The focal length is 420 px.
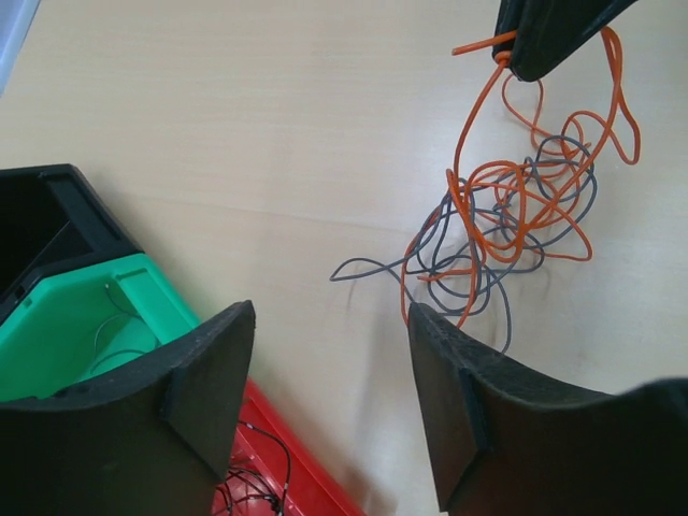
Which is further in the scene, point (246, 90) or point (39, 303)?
point (246, 90)

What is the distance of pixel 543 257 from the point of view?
254 mm

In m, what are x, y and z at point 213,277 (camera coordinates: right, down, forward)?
(-0.100, 0.010, 0.315)

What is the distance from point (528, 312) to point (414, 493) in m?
0.125

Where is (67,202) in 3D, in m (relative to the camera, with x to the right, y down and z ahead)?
(-0.213, -0.047, 0.316)

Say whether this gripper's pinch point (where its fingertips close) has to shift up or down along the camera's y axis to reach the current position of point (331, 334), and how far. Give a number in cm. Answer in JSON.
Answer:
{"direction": "down", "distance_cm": 3.1}

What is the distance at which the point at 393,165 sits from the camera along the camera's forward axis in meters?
0.297

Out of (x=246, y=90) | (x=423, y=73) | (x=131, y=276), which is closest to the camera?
(x=131, y=276)

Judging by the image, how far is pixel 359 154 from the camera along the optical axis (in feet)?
1.005

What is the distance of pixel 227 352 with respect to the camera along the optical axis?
4.49 inches

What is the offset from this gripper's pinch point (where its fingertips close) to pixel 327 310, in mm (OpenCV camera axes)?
(-7, 15, 135)

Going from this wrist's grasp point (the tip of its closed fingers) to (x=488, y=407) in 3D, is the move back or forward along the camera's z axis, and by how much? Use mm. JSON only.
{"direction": "back", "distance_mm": 84}

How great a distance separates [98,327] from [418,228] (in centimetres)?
23.9

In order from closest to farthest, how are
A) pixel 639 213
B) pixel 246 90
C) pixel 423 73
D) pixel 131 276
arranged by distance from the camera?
pixel 639 213 < pixel 131 276 < pixel 423 73 < pixel 246 90

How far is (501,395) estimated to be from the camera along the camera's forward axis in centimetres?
6.7

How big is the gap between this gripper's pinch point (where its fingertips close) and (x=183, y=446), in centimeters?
7.4

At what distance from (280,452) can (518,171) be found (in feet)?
0.719

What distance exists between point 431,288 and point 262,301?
118 mm

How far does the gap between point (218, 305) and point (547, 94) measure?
0.889 feet

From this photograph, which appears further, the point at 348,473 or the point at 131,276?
the point at 131,276

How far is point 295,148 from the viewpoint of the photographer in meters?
0.323

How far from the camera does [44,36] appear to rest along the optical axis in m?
0.451

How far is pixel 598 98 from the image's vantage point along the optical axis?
0.267 meters

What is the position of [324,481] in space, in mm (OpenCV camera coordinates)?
(-12, 118, 227)

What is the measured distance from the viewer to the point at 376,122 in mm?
309

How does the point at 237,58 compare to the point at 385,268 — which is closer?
the point at 385,268

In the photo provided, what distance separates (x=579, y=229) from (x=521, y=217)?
1.32 inches
